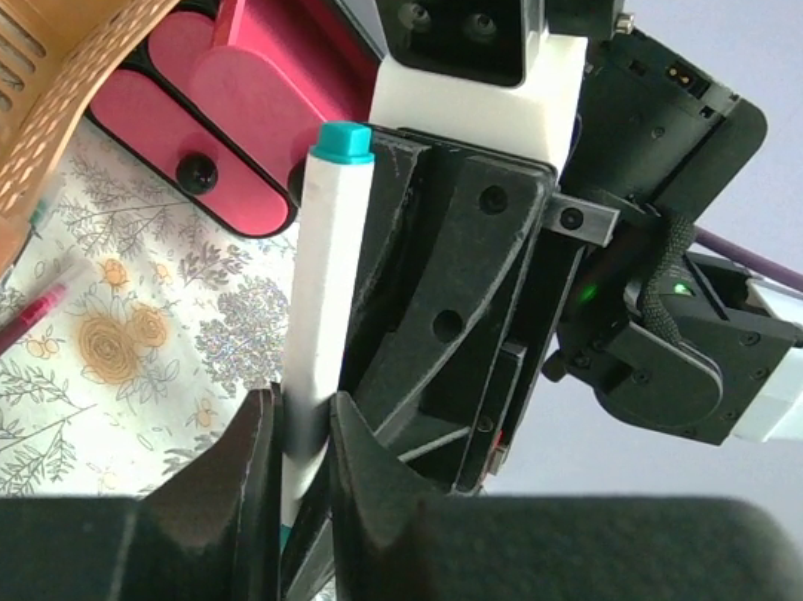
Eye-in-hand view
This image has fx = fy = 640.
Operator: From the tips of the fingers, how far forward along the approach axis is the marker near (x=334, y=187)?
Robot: 1.7cm
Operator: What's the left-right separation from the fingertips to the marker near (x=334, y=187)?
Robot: right: 0.6cm
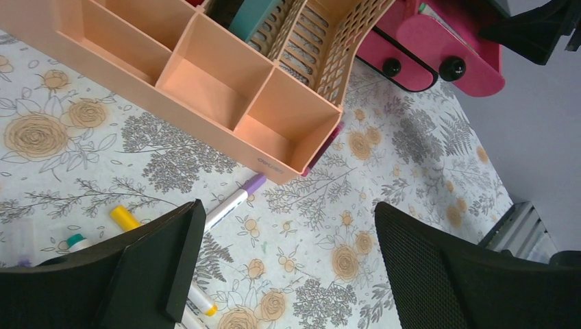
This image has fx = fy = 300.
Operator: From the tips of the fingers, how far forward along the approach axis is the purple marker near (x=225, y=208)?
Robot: 7.3cm
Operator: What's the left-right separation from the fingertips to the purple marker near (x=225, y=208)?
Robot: left: 6.3cm
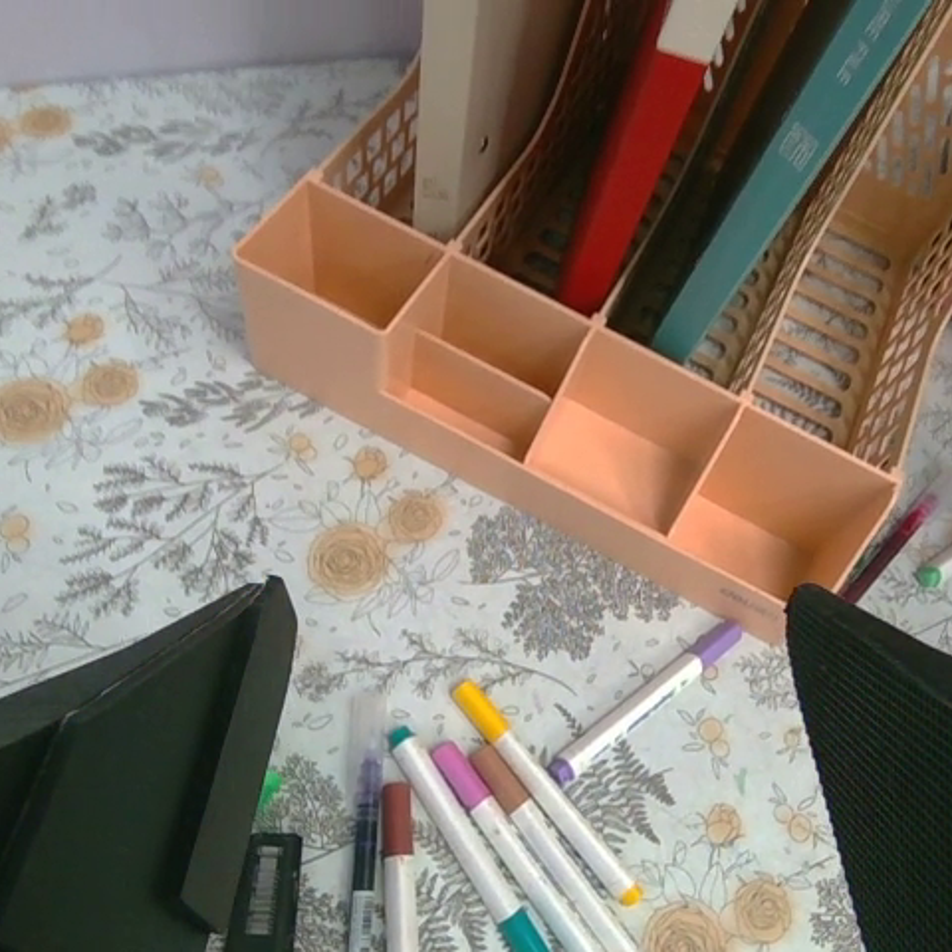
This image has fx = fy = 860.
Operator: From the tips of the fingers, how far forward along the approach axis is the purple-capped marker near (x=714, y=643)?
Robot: 13.5cm
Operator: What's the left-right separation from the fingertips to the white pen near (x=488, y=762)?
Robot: left: 2.4cm
